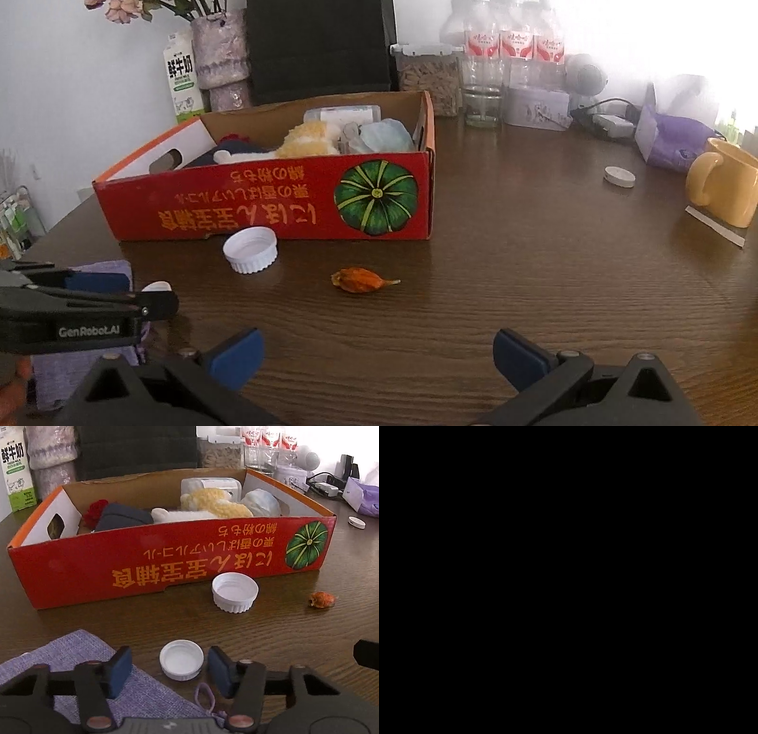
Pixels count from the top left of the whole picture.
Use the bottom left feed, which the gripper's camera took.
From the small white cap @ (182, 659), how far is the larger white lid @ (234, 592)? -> Somewhere around 82 mm.
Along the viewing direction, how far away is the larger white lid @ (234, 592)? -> That's 212 mm.
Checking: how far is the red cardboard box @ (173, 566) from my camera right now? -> The red cardboard box @ (173, 566) sits about 210 mm away.
